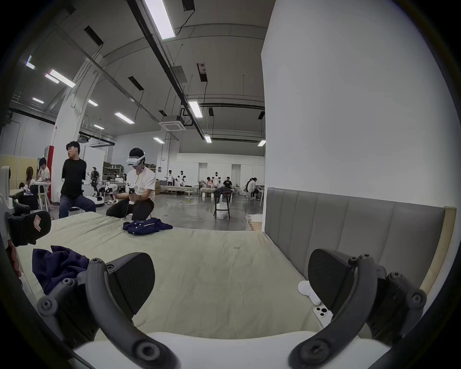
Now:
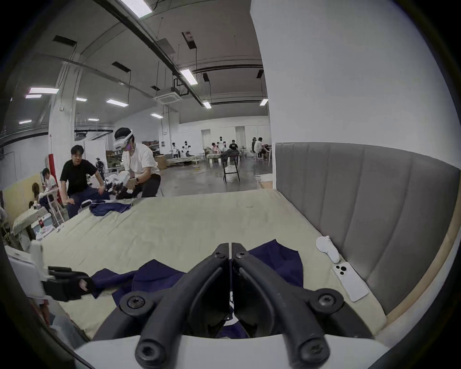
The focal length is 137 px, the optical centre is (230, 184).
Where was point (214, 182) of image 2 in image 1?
[204, 217]
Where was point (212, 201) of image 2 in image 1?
[200, 238]
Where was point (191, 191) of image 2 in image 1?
[180, 222]
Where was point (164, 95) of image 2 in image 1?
[169, 121]
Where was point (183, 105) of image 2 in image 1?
[185, 135]
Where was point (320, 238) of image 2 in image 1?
[303, 282]
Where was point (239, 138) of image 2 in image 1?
[234, 175]
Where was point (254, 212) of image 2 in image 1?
[240, 253]
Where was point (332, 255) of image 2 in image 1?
[313, 298]
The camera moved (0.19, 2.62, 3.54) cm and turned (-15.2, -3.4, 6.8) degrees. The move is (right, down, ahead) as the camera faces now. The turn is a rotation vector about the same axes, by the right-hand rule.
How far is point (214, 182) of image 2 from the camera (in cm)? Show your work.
In image 1: (204, 217)
Lens distortion: small
With the camera's turn undone = (204, 217) rotated by (15.2, 3.4, -6.8) degrees = (215, 182)
Parallax in x = 215 − 214 = 1 px, too small to triangulate
Depth by eye ≈ 351.1 cm
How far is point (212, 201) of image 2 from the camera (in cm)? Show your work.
In image 1: (200, 238)
Lens distortion: small
With the camera's turn undone = (200, 238) rotated by (15.2, 3.4, -6.8) degrees = (214, 201)
Parallax in x = 214 − 212 = 2 px, too small to triangulate
Depth by eye ≈ 96.3 cm
